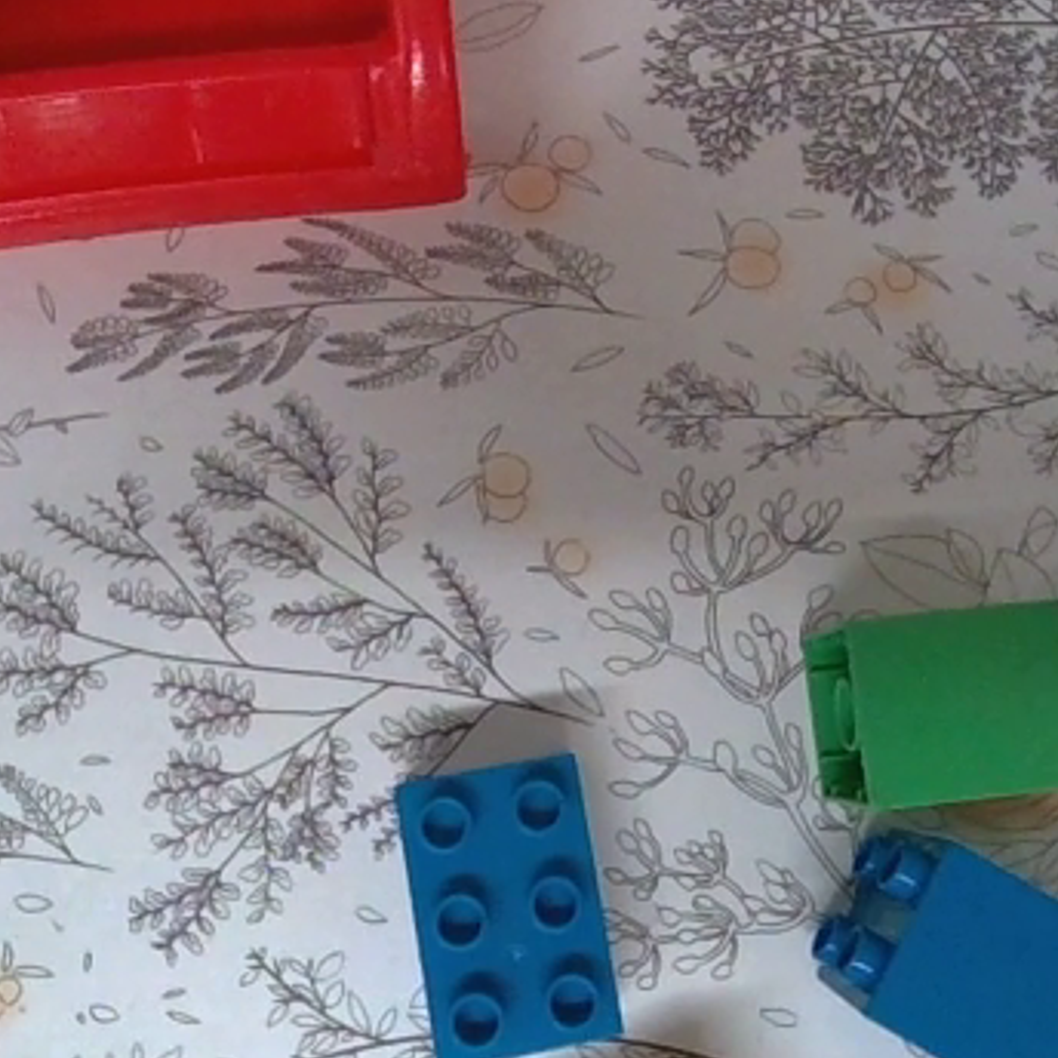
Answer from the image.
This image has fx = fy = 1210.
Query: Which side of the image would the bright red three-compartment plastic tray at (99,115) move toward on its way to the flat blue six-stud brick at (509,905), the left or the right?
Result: Right.
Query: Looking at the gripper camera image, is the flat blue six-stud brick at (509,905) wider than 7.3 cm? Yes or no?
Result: No.
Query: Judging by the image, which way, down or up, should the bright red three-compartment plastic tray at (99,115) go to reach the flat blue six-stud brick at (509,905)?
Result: Down.
